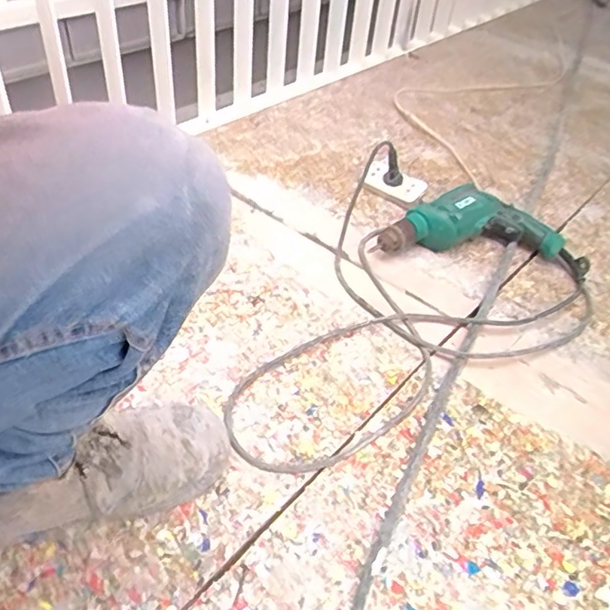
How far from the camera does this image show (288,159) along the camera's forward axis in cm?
105.9

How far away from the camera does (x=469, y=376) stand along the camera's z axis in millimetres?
712

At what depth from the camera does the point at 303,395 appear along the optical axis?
2.232 feet

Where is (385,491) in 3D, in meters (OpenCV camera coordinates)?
(0.084, 0.195, 0.599)

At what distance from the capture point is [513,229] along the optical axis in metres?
0.885

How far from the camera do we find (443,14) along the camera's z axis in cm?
154.1

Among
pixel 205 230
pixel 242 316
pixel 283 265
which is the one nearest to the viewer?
pixel 205 230

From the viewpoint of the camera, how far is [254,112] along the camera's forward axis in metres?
1.220

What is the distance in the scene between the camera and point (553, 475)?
628 millimetres

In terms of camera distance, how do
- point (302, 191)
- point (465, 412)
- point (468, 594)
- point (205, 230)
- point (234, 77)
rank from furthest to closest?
point (234, 77) > point (302, 191) > point (465, 412) > point (468, 594) > point (205, 230)

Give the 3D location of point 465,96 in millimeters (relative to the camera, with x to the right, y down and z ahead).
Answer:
(366, -478, 1311)

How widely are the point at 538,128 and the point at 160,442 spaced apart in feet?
3.285

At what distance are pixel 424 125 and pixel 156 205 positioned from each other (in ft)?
3.329

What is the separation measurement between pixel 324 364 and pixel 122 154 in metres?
0.492

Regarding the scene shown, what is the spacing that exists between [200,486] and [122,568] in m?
0.099

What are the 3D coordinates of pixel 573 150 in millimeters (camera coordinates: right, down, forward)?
(546, -313, 1165)

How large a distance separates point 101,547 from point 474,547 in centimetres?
36.0

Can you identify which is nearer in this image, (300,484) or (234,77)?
(300,484)

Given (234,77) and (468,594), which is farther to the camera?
(234,77)

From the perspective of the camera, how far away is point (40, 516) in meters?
0.492

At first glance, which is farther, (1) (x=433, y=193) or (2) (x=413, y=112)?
(2) (x=413, y=112)

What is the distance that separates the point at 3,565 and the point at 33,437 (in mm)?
222

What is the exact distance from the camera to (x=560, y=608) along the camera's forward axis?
529mm
